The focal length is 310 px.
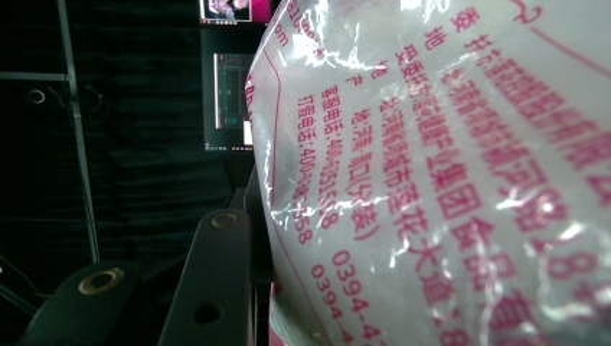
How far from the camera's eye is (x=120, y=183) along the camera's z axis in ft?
9.675

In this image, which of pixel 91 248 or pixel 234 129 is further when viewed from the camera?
pixel 91 248

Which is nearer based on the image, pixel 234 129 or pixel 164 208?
pixel 234 129

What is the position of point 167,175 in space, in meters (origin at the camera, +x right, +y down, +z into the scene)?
(-1.292, 0.018, 2.931)

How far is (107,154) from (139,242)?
0.892m

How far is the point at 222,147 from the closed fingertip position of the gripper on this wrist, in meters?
2.262

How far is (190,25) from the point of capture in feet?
9.026

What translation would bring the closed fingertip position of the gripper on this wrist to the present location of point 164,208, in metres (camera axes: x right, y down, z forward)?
(-1.351, 0.333, 2.867)

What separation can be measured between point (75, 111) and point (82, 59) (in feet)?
1.546

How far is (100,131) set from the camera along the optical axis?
2.882 meters

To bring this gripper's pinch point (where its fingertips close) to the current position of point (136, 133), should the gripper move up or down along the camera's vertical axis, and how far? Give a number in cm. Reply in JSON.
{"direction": "up", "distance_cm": 37.1}

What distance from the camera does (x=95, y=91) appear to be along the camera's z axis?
111.34 inches

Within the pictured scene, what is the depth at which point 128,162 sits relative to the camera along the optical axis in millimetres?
2917

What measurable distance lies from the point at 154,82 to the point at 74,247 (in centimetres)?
183.5

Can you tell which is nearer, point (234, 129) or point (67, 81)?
point (234, 129)

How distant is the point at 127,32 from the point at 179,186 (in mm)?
1444

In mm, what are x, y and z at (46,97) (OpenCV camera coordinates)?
(-2352, -691, 2821)

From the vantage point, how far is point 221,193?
2946 mm

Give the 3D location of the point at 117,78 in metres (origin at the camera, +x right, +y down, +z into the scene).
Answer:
(-1.706, -0.859, 2.818)

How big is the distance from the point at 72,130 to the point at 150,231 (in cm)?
117.2

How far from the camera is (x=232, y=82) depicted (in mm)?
2206

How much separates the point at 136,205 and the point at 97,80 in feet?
3.934

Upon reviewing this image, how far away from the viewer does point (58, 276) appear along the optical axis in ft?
10.315

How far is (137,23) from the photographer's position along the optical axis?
2749mm
